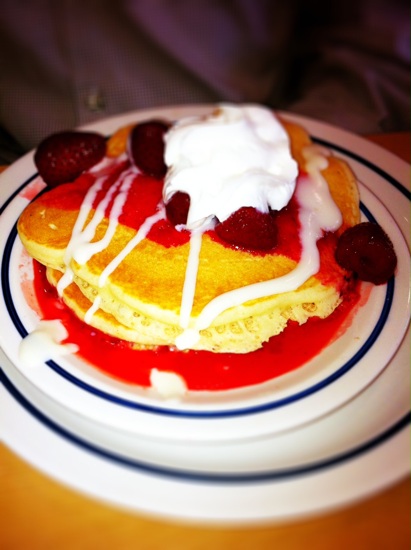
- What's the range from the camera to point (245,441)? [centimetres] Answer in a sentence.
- Point (245,441) lies at roughly 25.2 cm from the camera.
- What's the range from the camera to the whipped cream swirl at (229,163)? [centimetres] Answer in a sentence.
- The whipped cream swirl at (229,163) lies at roughly 29.9 cm from the camera.
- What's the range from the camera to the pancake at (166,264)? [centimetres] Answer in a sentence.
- The pancake at (166,264) lies at roughly 29.0 cm from the camera.
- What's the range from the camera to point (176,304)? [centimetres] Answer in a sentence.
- Point (176,304) lies at roughly 27.8 cm from the camera.
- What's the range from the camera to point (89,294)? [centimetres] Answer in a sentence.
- Point (89,294) lies at roughly 29.5 cm from the camera.
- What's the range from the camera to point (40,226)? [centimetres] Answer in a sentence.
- Point (40,226) lies at roughly 30.7 cm from the camera.
